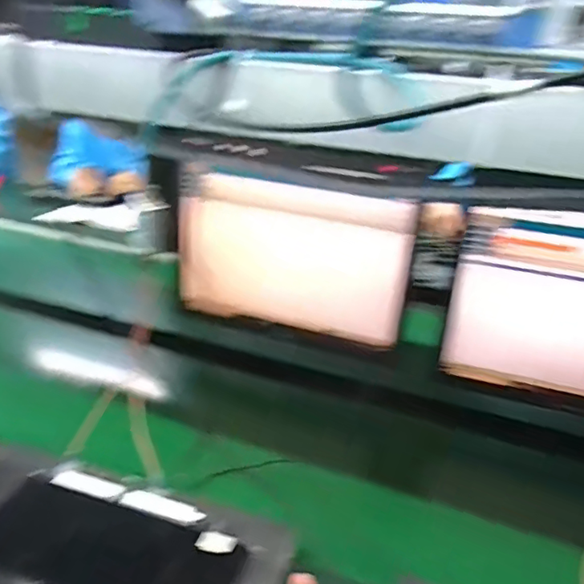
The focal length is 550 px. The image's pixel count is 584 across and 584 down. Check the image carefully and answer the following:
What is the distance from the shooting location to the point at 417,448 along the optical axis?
0.798m

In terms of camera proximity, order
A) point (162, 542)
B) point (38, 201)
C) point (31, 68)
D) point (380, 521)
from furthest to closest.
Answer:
point (38, 201) > point (380, 521) > point (162, 542) > point (31, 68)

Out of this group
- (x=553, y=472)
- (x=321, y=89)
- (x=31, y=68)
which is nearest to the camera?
(x=321, y=89)

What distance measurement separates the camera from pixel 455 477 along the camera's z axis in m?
0.773

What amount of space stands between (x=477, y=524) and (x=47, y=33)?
75.6 centimetres

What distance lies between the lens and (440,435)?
784 mm

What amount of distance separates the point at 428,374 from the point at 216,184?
1.336ft

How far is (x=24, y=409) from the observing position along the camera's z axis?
127.1cm

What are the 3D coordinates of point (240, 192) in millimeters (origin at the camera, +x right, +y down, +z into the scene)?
(-74, -143, 781)

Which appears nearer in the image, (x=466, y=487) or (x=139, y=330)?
(x=466, y=487)

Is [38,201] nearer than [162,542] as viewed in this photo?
No

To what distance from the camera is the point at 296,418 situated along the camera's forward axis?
0.867 meters

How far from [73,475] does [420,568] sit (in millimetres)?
501

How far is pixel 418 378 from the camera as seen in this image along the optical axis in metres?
0.792

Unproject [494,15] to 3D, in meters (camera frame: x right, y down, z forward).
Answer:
(0.124, -0.169, 0.334)

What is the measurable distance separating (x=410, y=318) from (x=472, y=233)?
0.587 ft

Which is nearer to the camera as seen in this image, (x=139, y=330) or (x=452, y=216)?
(x=452, y=216)

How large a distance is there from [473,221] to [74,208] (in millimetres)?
1311

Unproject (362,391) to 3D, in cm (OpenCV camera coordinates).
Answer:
(10.7, 14.9, 82.1)

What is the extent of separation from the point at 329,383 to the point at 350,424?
7.2 cm

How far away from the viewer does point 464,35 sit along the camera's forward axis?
34.5cm

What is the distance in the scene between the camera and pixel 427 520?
2.574 ft

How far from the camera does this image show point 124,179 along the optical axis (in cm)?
166.7
